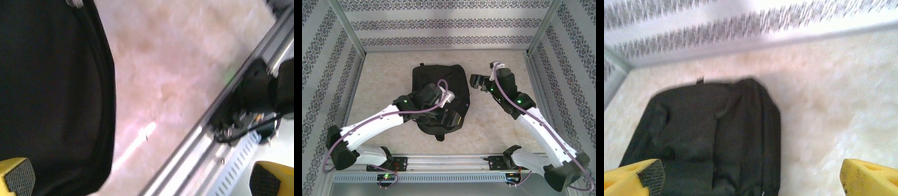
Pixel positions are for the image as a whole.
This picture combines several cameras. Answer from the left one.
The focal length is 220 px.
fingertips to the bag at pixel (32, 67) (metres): 0.199
